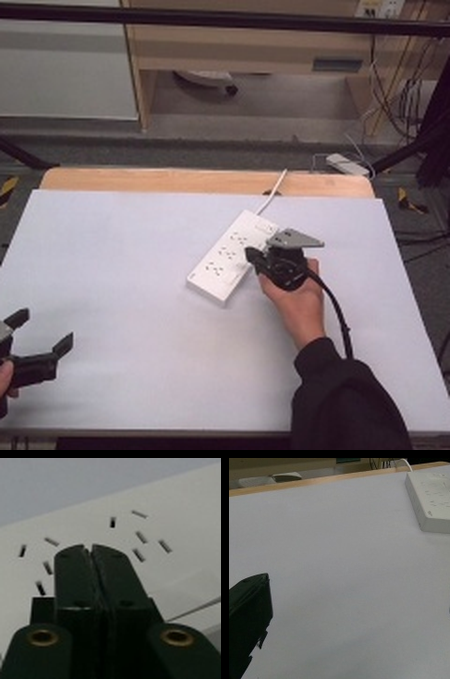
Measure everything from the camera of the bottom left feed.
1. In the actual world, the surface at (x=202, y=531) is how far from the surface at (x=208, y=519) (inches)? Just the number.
0.4
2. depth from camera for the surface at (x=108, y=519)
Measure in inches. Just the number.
6.9
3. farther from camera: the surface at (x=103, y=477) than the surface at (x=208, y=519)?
yes
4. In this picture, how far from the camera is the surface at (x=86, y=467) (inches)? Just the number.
9.8
